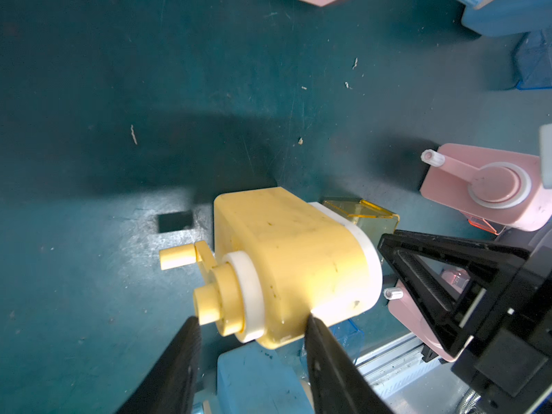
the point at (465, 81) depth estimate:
22.3 centimeters.
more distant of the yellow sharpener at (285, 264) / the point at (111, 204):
The point at (111, 204).
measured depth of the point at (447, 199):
23.3 centimeters.
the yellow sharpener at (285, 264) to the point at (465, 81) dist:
24.7 centimeters.
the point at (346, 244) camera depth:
10.5 centimeters.
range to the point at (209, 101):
12.4 centimeters.
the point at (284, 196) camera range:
14.3 centimeters.
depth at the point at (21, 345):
11.8 centimeters.
